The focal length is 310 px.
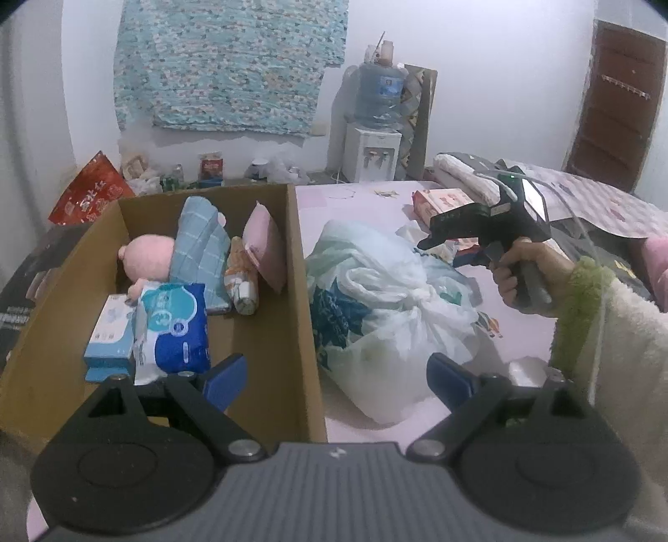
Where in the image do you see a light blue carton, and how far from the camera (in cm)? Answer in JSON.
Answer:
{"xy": [111, 329], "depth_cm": 30.9}

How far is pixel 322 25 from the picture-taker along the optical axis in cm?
130.8

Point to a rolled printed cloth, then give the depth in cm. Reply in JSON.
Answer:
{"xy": [242, 284], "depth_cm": 37.7}

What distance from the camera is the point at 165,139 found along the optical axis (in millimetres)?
1505

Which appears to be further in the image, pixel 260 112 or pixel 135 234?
pixel 260 112

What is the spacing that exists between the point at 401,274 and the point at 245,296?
0.603 ft

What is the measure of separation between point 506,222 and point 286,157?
174.1 cm

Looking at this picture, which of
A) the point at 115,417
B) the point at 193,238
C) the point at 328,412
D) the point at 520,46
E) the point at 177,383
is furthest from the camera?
the point at 520,46

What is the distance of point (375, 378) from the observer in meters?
0.273

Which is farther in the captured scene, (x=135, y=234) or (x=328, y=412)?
(x=135, y=234)

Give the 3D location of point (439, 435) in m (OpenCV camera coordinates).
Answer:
(0.024, 0.036, 0.066)

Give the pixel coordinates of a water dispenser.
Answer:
[376, 125]

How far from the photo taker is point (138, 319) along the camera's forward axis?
301mm

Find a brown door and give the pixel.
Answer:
[618,104]

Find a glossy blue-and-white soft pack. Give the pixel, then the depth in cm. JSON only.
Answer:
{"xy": [175, 329], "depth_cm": 29.3}

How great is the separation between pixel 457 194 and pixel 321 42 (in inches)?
57.82

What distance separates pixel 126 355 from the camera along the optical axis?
0.939 ft

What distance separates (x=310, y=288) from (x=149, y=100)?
1788mm

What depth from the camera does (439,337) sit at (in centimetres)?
29.9

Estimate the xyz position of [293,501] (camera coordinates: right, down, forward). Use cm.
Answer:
(-0.8, 3.8, 4.5)

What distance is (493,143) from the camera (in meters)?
1.959

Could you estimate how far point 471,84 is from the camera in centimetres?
164.0

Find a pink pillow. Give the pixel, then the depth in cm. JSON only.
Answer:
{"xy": [265, 246], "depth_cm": 37.8}
